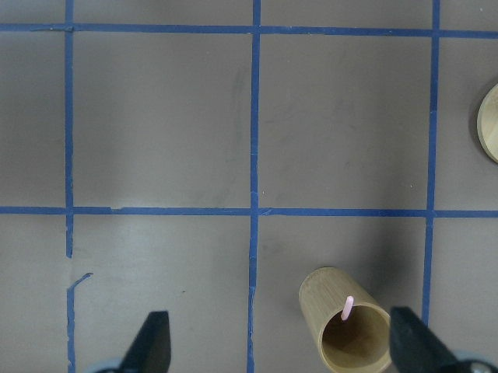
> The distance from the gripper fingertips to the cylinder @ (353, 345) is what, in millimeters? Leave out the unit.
319
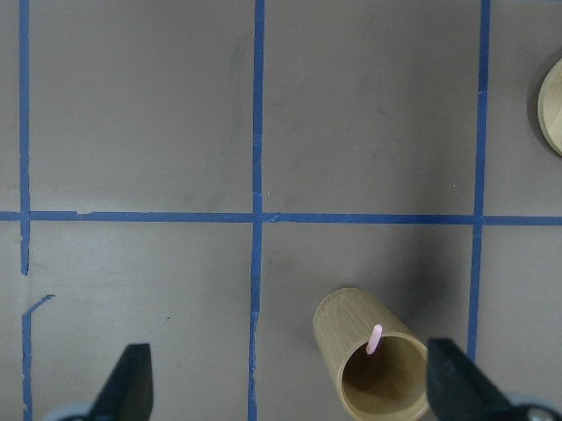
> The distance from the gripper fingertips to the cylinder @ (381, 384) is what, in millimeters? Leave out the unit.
318
